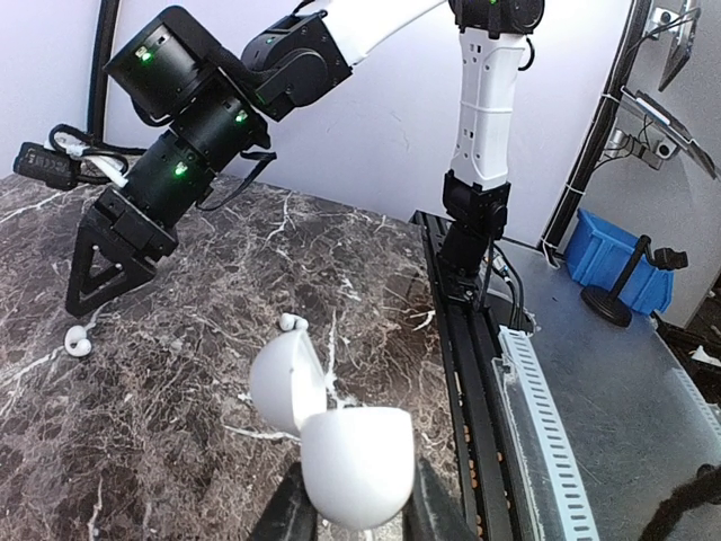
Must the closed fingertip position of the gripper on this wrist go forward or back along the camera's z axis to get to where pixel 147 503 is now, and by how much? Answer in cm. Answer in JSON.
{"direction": "forward", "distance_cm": 9.0}

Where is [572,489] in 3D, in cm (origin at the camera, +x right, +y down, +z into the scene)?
(19.1, 18.8, 25.9)

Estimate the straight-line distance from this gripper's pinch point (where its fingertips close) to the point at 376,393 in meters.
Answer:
0.232

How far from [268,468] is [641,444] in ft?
1.298

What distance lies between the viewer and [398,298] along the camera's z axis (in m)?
0.459

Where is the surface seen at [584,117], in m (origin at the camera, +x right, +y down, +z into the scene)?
(0.451, -0.298, 0.614)

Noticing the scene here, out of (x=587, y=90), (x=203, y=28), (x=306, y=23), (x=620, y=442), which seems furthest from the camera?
(x=587, y=90)

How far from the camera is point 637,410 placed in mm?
369

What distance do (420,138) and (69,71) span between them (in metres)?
0.715

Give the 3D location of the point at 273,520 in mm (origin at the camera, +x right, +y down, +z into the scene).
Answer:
(-16, 49, 65)

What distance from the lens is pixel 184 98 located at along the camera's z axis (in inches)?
8.73

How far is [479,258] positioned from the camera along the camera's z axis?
517 mm

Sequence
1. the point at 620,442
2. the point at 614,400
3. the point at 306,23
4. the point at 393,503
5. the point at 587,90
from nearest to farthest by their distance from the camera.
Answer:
1. the point at 393,503
2. the point at 306,23
3. the point at 620,442
4. the point at 614,400
5. the point at 587,90

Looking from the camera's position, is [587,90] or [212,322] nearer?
[212,322]

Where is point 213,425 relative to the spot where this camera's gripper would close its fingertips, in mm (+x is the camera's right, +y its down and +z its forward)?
(-100, 55, 156)

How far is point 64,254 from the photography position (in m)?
0.349

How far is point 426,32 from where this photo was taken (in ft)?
1.901

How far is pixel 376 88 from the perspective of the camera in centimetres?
64.2

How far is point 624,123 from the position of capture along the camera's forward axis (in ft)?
2.064

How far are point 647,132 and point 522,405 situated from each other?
0.706 meters

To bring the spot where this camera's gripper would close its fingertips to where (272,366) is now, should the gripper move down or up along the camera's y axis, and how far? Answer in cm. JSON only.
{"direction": "up", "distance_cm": 3.2}

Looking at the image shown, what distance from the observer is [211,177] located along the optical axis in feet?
0.888

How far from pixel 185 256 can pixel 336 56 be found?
0.277 metres

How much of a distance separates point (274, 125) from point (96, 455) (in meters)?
0.638

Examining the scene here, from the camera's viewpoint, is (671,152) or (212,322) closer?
(212,322)

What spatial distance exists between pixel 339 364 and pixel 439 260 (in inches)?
10.55

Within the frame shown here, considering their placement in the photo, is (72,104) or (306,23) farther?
(72,104)
